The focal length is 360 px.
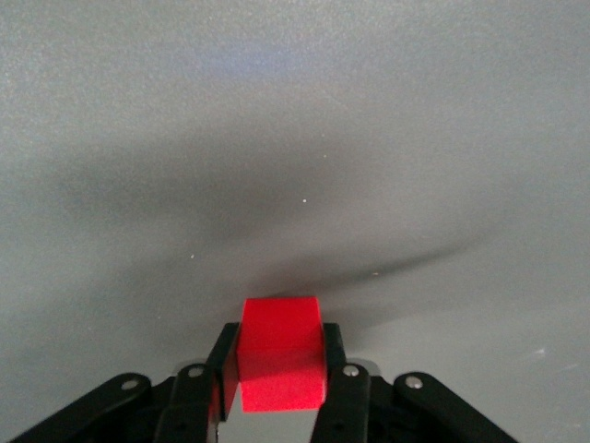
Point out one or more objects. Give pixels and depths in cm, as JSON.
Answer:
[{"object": "red cube", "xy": [281, 352], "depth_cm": 13.9}]

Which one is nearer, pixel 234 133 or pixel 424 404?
pixel 424 404

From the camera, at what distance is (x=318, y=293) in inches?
6.70

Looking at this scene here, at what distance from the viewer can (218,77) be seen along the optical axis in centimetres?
13.2

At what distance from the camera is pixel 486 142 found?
0.150 m

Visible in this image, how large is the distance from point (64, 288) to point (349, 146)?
13.9 cm

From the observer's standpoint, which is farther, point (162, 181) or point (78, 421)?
point (162, 181)

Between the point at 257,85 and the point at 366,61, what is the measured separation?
4.2 cm

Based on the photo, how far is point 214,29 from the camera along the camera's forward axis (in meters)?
0.126

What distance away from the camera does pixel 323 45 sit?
13.1 cm

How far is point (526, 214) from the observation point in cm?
16.4

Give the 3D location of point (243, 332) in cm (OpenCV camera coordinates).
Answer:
(-2.2, 4.5, 14.7)

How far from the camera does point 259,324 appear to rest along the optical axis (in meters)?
0.152

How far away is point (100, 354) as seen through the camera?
0.565 ft

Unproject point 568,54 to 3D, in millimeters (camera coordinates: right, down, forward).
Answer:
(106, -66, 139)

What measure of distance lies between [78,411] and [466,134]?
0.166 metres

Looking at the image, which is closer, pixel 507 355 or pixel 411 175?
pixel 411 175

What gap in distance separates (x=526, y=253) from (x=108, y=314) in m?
0.201
